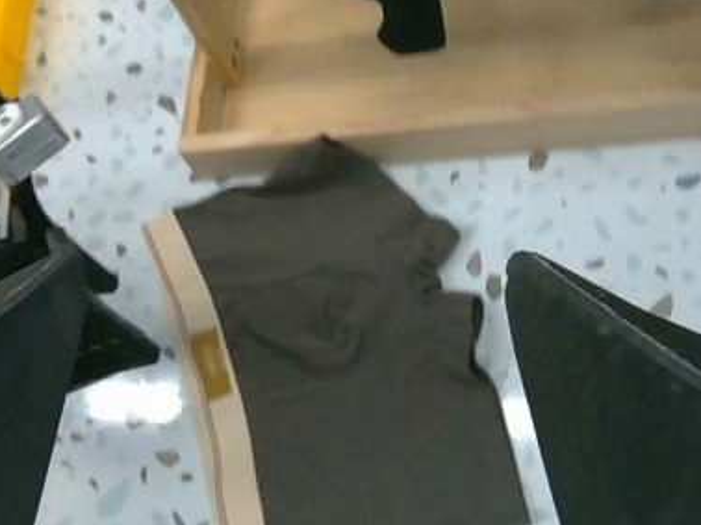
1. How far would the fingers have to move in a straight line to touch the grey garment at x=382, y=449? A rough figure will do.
41 cm
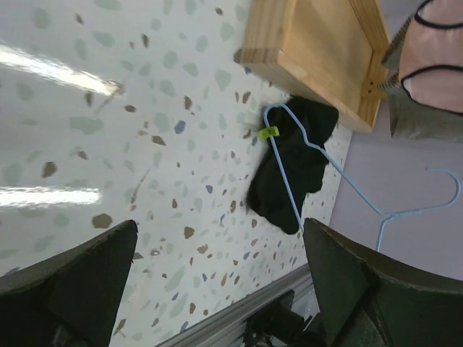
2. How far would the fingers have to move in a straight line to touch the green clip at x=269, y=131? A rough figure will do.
27 cm
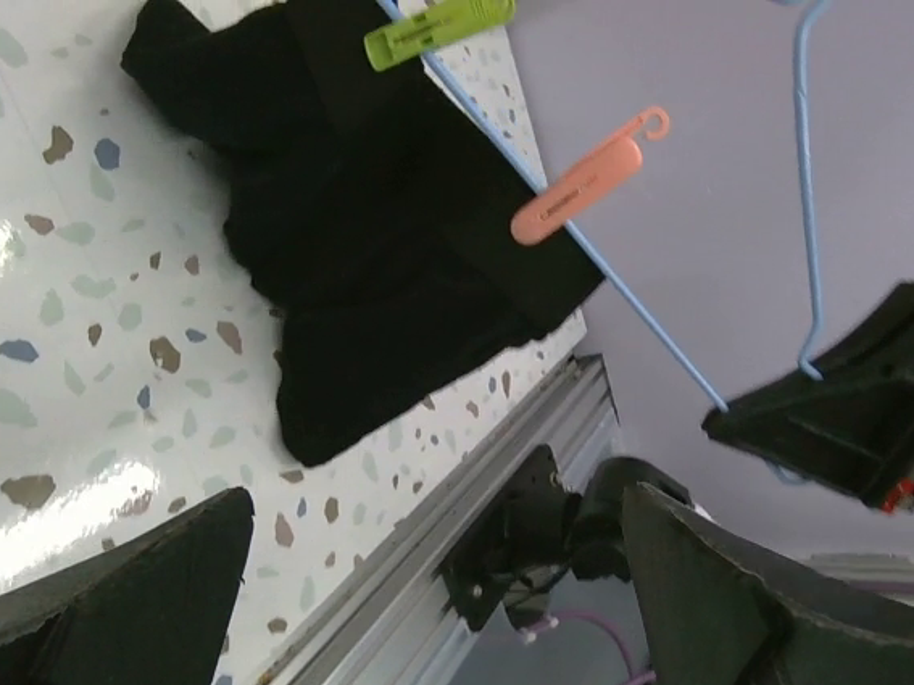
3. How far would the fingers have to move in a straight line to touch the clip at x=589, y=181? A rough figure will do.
14 cm
